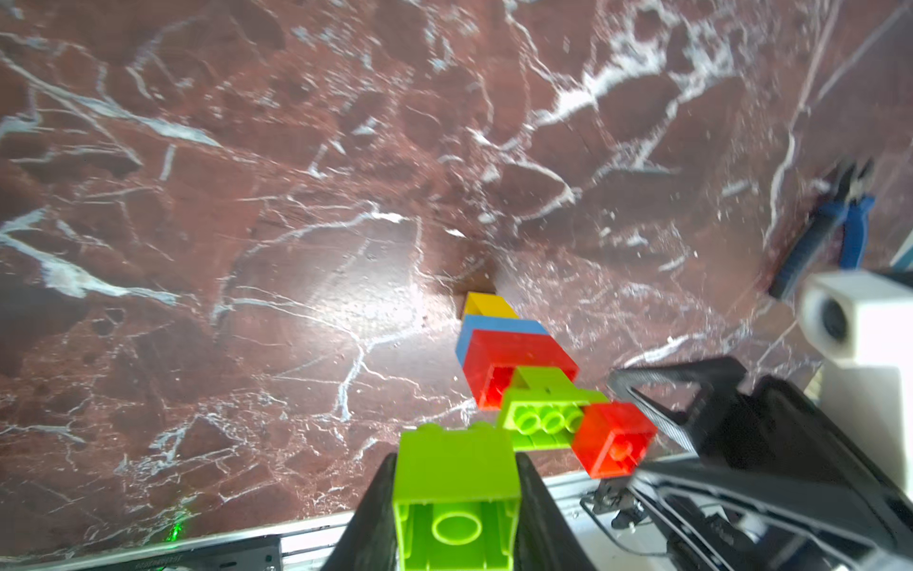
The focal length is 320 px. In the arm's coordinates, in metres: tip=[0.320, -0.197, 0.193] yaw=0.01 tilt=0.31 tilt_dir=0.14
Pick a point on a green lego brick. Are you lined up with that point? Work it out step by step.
Green lego brick: at (458, 478)
Spot straight below the gripper: (456, 465)
Error right in the picture: about -0.003 m
Error up in the picture: about 0.012 m (measured parallel to the ground, though from here the point appears below the landing spot)
Picture right, in the arm's axes = (cos(yaw), sin(yaw)) = (cos(0.01), sin(0.01)) = (1.000, 0.010)
Picture up, in the arm's axes = (-sin(yaw), cos(yaw)) = (-0.010, 1.000)
Move = error right * picture right + error up * picture up = -0.003 * (1.000, 0.010) + 0.012 * (-0.010, 1.000) = (-0.003, 0.012) m
New position = tip + move = (0.320, -0.197) + (-0.003, 0.012) = (0.317, -0.185) m
Length of the move = sqrt((-0.003)^2 + 0.012^2) = 0.012 m
Lined up (within 0.02 m)? 0.012 < 0.02, so yes
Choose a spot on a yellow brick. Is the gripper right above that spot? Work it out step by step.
Yellow brick: at (483, 304)
Spot straight below the gripper: (456, 465)
Error right in the picture: about 0.072 m
Error up in the picture: about -0.038 m (measured parallel to the ground, though from here the point appears above the landing spot)
Picture right, in the arm's axes = (cos(yaw), sin(yaw)) = (cos(0.01), sin(0.01)) = (1.000, 0.010)
Picture up, in the arm's axes = (-sin(yaw), cos(yaw)) = (-0.010, 1.000)
Move = error right * picture right + error up * picture up = 0.072 * (1.000, 0.010) + (-0.038) * (-0.010, 1.000) = (0.072, -0.037) m
New position = tip + move = (0.320, -0.197) + (0.072, -0.037) = (0.392, -0.234) m
Length of the move = sqrt(0.072^2 + (-0.037)^2) = 0.081 m
Lined up (within 0.02 m)? 0.081 >= 0.02, so no
